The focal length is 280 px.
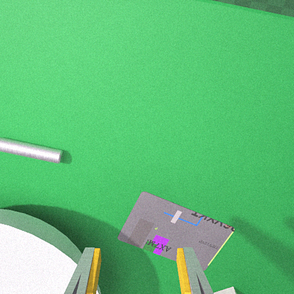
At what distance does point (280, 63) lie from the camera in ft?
0.608

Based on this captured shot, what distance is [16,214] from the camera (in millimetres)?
193

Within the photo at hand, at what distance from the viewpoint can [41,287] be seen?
10.31 inches

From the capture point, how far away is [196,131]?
204 mm

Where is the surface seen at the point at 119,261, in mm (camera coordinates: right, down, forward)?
(-25, 104, 254)

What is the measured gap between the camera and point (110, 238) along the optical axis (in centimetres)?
24.4

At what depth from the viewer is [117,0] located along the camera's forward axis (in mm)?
171

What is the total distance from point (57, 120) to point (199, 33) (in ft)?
0.370

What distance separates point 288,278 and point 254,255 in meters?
0.044

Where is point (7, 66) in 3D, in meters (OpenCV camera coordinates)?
(-0.093, -0.054, 0.187)

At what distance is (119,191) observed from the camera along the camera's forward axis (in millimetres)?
225

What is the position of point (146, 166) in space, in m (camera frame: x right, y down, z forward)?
(0.000, 0.015, 0.216)

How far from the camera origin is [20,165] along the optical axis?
0.217m

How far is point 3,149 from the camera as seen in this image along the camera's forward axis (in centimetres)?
20.0
